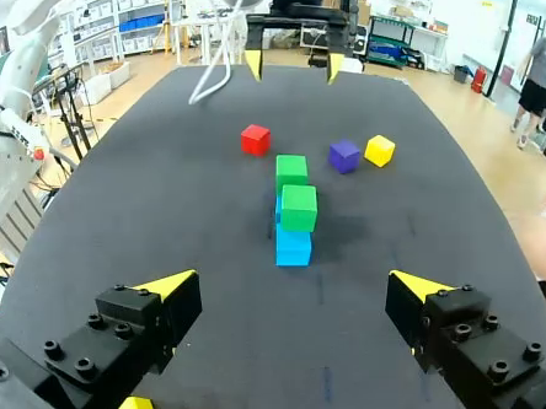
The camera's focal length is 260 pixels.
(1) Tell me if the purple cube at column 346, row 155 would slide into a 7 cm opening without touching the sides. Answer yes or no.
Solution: Yes.
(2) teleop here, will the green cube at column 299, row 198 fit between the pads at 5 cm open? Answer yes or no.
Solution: Yes.
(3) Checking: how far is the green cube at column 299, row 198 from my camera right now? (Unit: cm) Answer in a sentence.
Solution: Looking through the camera, the green cube at column 299, row 198 is about 22.2 cm away.
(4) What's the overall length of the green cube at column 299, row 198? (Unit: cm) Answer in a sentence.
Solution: Tip to tip, the green cube at column 299, row 198 measures about 4.0 cm.
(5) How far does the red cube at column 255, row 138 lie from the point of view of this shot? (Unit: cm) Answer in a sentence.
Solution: Measured from the camera, the red cube at column 255, row 138 is 34.1 cm away.
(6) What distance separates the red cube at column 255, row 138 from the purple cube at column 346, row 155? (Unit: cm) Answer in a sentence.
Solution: The 3D distance between the red cube at column 255, row 138 and the purple cube at column 346, row 155 comes to 12.2 cm.
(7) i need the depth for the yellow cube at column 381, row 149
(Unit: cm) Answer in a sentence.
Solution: The yellow cube at column 381, row 149 lies at roughly 35.2 cm from the camera.
